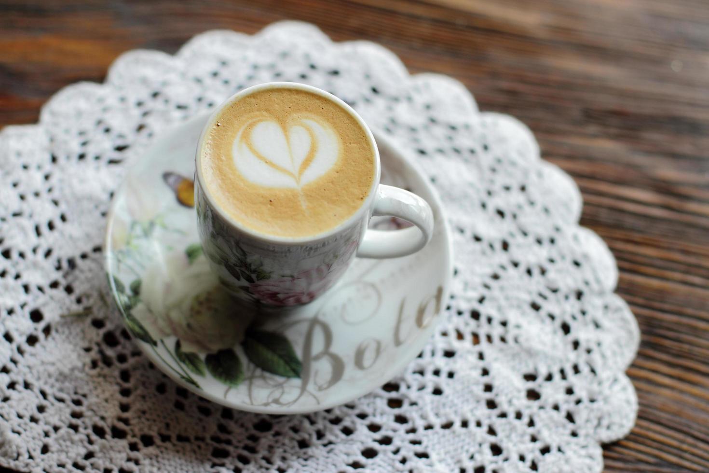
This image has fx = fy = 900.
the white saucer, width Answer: 13.5cm.
